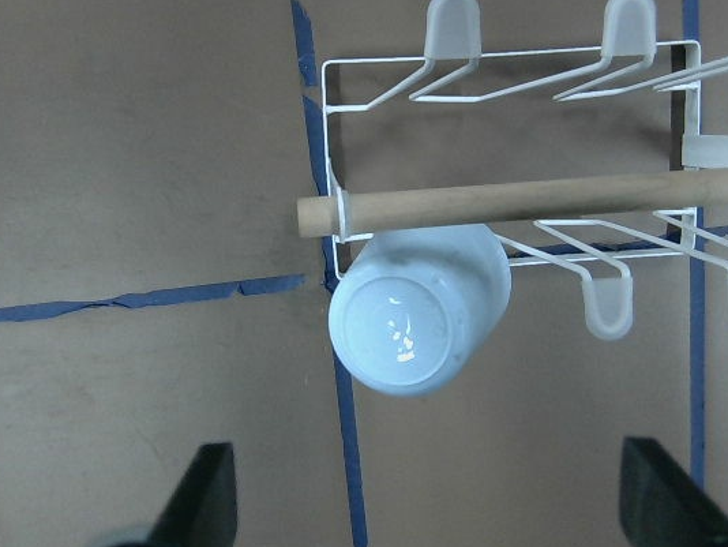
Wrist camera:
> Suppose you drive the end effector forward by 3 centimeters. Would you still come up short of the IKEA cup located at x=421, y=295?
yes
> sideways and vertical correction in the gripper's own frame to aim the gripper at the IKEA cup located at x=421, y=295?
0.3 centimeters right, 2.9 centimeters up
